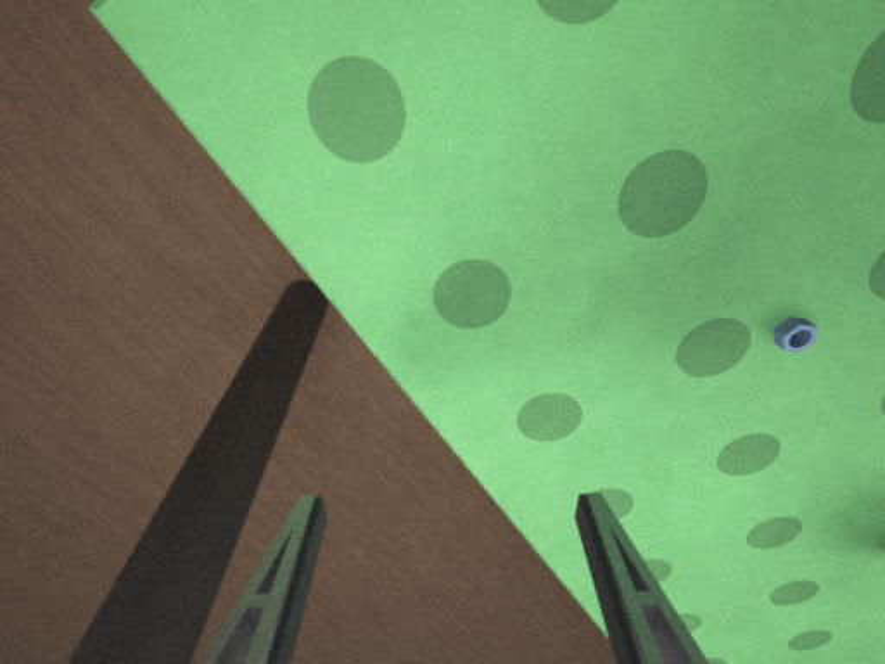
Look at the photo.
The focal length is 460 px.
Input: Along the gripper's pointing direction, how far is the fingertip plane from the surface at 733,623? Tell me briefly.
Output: About 5.9 cm, forward only.
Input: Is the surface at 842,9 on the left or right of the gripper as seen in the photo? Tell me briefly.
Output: I'd say right.
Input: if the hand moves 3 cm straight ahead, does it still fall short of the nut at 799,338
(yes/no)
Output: yes
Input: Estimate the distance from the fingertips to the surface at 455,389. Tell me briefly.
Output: Roughly 5.0 cm.
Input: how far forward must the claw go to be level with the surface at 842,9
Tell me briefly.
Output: That'd be 4.8 cm.
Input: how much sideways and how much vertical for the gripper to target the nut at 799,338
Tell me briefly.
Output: Shift it 11.0 cm to the right and 1.8 cm up.
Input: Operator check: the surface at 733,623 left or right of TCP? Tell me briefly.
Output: Right, I think.
